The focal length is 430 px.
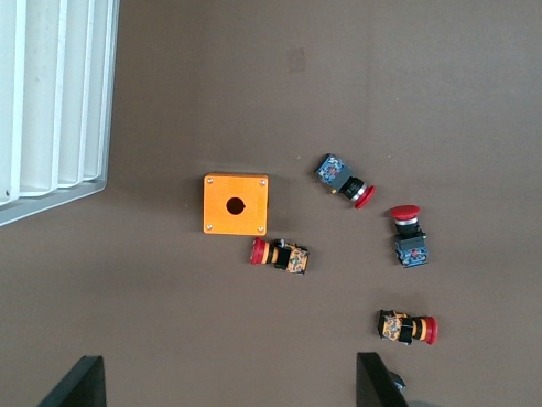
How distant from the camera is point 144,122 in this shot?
0.564m

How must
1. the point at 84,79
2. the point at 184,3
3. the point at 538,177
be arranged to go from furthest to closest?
1. the point at 538,177
2. the point at 184,3
3. the point at 84,79

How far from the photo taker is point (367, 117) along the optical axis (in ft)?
1.851

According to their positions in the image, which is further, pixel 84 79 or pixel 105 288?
pixel 105 288

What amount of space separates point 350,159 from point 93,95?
1.106 feet

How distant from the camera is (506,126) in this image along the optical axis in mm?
568

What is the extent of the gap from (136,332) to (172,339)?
0.053 meters

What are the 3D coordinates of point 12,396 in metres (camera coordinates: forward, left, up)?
(0.628, 0.389, -0.291)

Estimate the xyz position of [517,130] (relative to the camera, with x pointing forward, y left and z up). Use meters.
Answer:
(0.569, -0.325, 0.096)

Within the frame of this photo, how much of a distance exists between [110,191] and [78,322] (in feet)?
0.658

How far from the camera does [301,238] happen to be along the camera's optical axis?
0.591 metres

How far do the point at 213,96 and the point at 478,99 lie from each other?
1.140 feet

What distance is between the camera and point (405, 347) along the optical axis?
61.9 cm

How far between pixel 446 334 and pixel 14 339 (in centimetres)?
62.8

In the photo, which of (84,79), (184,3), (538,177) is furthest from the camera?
(538,177)

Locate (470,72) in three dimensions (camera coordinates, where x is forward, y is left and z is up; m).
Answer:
(0.556, -0.259, 0.170)

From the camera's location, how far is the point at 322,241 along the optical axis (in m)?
0.592

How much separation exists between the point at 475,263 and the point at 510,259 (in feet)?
0.161

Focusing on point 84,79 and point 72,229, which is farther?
point 72,229

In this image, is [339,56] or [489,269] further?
[489,269]

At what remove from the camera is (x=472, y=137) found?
570 millimetres

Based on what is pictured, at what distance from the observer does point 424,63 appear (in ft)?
1.816

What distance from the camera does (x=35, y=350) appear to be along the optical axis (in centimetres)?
61.6
